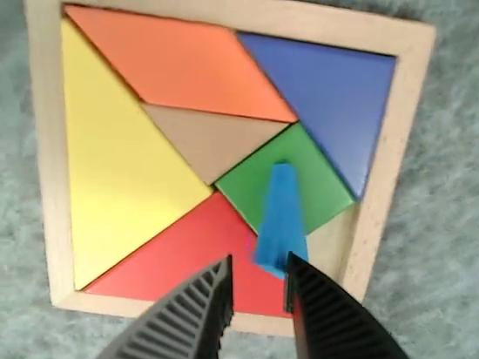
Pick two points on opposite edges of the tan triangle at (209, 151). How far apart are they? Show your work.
True span ≈ 2.2 cm
Edge pixels: (205, 182), (214, 114)
Span in the image = √((214 - 205)² + (182 - 114)²) = 69 px
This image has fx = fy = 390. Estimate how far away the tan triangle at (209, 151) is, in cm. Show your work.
Distance from the camera = focal length × true span / span in the image = 390 × 2.2 / 69 = 12.4 cm
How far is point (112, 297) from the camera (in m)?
0.15
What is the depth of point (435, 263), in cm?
15.2
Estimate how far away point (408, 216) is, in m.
0.14
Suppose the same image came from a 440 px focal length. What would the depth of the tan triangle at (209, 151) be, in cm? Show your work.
Distance from the camera = focal length × true span / span in the image = 440 × 2.2 / 69 = 14.0 cm
